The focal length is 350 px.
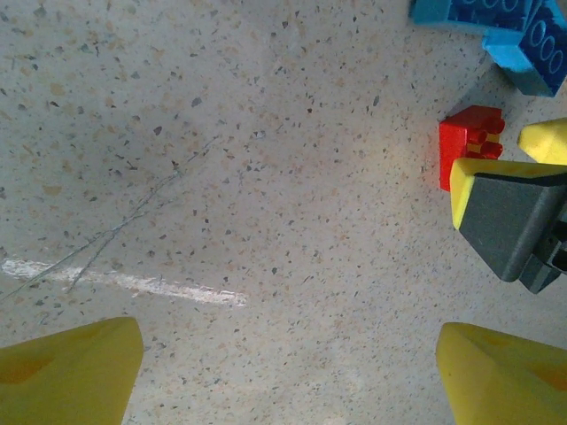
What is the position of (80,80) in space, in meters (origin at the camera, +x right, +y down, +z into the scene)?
(-0.069, -0.045, 0.115)

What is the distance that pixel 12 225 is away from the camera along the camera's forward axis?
0.121 metres

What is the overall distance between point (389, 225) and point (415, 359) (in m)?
0.162

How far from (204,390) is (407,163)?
0.180 m

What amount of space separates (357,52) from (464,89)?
0.294 ft

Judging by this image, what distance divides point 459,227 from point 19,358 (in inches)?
7.53

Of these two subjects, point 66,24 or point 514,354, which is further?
point 66,24

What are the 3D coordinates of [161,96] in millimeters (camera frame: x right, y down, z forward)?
(-46, -43, 130)

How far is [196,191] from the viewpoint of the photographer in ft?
0.493

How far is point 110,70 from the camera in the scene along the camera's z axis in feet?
0.389

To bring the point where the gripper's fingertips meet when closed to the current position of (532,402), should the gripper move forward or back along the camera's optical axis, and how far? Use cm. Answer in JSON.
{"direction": "back", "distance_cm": 3.5}

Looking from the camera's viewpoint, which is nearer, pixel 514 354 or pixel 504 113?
pixel 514 354

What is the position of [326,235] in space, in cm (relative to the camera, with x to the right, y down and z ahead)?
(2.5, 1.3, 19.8)

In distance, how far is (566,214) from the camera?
146mm

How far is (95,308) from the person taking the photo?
0.483 ft

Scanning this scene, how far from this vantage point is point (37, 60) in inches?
4.26

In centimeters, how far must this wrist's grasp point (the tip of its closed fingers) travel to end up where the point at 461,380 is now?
4.3

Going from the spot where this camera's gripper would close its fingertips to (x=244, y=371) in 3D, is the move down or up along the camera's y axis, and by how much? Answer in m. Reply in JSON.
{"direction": "down", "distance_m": 0.062}

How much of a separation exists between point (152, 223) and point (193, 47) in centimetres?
7.2

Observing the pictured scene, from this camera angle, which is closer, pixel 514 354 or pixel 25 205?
pixel 514 354

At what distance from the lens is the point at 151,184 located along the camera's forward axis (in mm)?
140

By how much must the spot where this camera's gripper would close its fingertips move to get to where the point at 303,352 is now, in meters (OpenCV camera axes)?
(0.012, 0.059, 0.135)

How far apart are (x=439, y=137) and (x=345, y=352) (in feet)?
0.537

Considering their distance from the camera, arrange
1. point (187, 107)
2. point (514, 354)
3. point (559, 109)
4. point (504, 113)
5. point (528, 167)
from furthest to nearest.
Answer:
1. point (559, 109)
2. point (504, 113)
3. point (528, 167)
4. point (187, 107)
5. point (514, 354)

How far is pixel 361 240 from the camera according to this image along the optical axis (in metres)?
0.215

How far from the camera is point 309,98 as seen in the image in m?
0.161

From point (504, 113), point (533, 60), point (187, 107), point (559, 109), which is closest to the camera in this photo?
point (187, 107)
